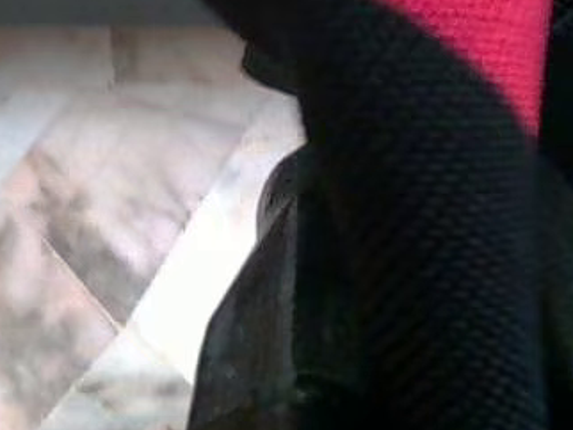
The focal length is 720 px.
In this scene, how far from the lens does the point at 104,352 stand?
93.0 centimetres

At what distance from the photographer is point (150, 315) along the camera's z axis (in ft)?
3.13

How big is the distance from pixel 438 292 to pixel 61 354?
0.94 metres

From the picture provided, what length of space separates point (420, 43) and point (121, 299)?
952mm

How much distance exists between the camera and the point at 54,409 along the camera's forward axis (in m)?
0.90

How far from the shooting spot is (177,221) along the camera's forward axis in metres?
1.03

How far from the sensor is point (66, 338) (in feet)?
3.11

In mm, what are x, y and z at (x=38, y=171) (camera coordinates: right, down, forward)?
(-386, -69, 1119)

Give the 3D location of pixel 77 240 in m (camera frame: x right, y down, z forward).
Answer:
(-0.298, 0.035, 1.033)

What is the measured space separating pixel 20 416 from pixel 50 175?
0.38 m

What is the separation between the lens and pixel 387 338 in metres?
0.06

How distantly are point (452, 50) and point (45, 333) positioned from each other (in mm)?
974

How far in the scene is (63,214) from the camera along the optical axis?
1.07m

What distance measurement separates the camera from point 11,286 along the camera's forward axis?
3.298 feet

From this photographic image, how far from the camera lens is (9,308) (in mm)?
985

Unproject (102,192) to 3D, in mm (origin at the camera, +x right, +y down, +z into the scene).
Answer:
(-275, -34, 1078)

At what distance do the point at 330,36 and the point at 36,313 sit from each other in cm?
98.7

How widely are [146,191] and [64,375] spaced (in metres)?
0.29
